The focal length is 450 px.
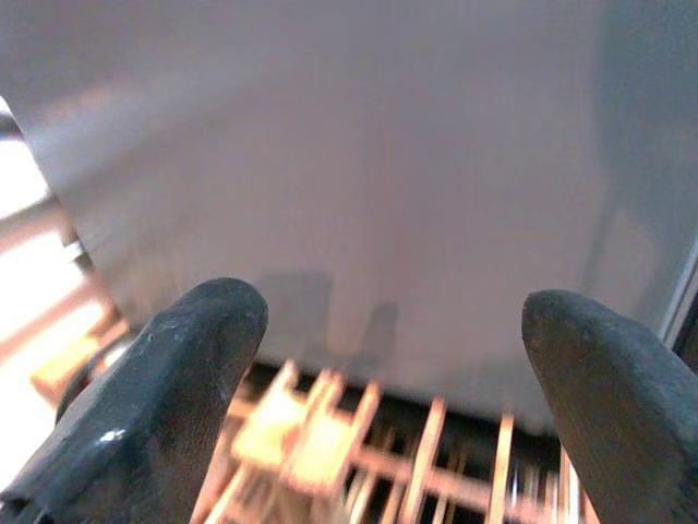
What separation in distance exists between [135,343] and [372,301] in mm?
207

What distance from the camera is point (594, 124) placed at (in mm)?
166

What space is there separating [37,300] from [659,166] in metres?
0.432

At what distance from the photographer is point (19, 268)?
0.347 m

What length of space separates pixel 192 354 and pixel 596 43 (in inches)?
6.48

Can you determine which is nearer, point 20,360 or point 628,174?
point 628,174

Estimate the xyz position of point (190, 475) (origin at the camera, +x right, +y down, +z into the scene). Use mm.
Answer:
(-26, 32, 68)

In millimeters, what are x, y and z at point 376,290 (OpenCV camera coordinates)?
(13, 14, 265)

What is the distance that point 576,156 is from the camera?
175 millimetres

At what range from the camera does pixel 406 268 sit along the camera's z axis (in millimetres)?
245

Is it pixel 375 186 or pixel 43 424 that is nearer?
pixel 375 186

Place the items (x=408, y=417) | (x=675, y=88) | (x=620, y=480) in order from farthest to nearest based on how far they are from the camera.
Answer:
(x=408, y=417) > (x=675, y=88) > (x=620, y=480)

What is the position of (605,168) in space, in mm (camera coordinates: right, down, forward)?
(99, -39, 173)

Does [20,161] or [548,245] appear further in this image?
[20,161]

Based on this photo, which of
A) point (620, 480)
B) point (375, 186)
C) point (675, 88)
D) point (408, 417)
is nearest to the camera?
point (620, 480)

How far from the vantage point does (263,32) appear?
0.198m

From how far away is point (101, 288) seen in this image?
16.26 inches

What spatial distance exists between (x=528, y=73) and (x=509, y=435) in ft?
0.700

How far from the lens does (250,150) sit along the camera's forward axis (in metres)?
0.240

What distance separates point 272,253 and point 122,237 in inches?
5.73

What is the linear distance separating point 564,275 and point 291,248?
153mm

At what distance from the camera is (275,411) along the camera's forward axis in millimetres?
305

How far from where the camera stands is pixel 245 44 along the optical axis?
20.5 cm
